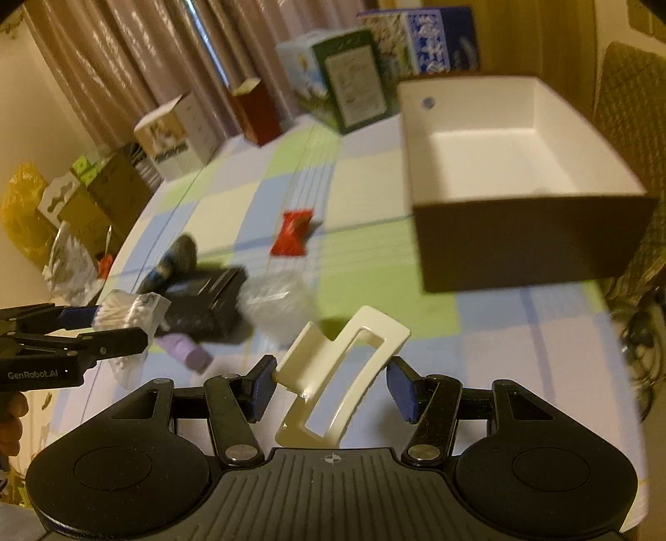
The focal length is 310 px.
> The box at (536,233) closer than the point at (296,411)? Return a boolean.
false
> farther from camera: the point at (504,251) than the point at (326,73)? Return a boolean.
false
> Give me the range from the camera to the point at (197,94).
127.4 centimeters
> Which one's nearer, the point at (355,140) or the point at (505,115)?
the point at (505,115)
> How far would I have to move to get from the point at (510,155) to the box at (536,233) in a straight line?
26.4 centimeters
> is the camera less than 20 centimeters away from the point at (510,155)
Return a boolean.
false
